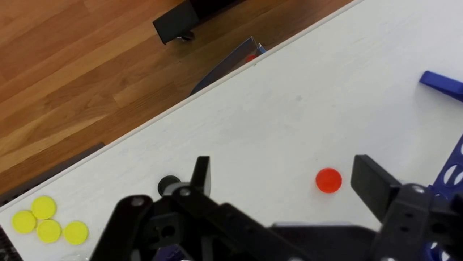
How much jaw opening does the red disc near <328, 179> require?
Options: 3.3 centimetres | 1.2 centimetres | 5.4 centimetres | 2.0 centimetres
3.3 centimetres

